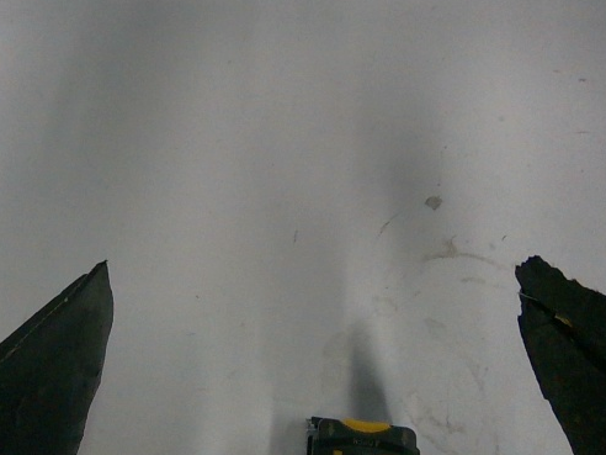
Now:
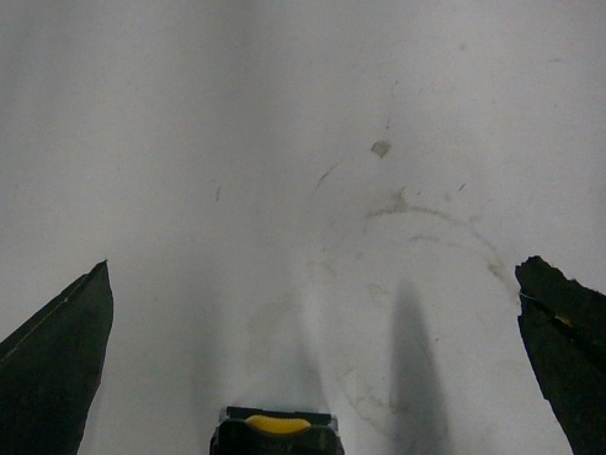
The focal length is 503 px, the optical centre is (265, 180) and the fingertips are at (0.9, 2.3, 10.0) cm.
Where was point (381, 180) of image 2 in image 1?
[434, 229]
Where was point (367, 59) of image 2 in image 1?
[419, 128]
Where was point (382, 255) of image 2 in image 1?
[437, 294]
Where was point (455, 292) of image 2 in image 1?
[501, 328]
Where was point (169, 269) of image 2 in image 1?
[253, 299]
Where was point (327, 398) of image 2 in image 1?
[392, 416]
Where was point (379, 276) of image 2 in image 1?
[435, 312]
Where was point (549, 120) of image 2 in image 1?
[578, 181]
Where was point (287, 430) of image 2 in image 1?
[373, 430]
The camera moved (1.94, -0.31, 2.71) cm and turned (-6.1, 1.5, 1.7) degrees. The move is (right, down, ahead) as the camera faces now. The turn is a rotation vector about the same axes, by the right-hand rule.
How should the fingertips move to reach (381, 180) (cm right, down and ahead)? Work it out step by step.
Same point in image 1: (434, 229)
Lens distortion: small
Corrected for the turn = (434, 229) rotated by (6.1, -1.5, -1.7) degrees = (419, 170)
Shift in x = 419 - 381 = 38 px
Pixels from centre = 419 - 265 = 154 px
Depth = (focal length * move right - pixels from centre * move ahead) / shift = (503 * 1.94 - 154 * 2.71) / 38 = (975.82 - 417.34) / 38 = 558.48 / 38 = 14.7 cm
Right of the camera = (x - centre x) * depth / focal length = (381 - 265) * 14.7 / 503 = 3.4 cm
Down from the camera = (y - centre y) * depth / focal length = (180 - 180) * 14.7 / 503 = 0.0 cm
From the fingertips = (right, down, depth) - fingertips = (3.4, 0.0, 14.7) - (0.9, 2.3, 10.0) = (2.5, -2.3, 4.7) cm
Would the fingertips close on that exact spot? no
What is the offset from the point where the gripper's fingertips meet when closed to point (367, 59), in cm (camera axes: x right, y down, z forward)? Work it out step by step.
Same point in image 1: (419, 128)
Lens distortion: small
Corrected for the turn = (419, 128) rotated by (6.1, -1.5, -1.7) degrees = (405, 69)
Shift in x = 405 - 367 = 38 px
Pixels from centre = 405 - 265 = 140 px
Depth = (focal length * move right - pixels from centre * move ahead) / shift = (503 * 1.94 - 140 * 2.71) / 38 = (975.82 - 379.4) / 38 = 596.42 / 38 = 15.7 cm
Right of the camera = (x - centre x) * depth / focal length = (367 - 265) * 15.7 / 503 = 3.2 cm
Down from the camera = (y - centre y) * depth / focal length = (59 - 180) * 15.7 / 503 = -3.8 cm
From the fingertips = (right, down, depth) - fingertips = (3.2, -3.8, 15.7) - (0.9, 2.3, 10.0) = (2.3, -6.1, 5.7) cm
Would the fingertips close on that exact spot? no
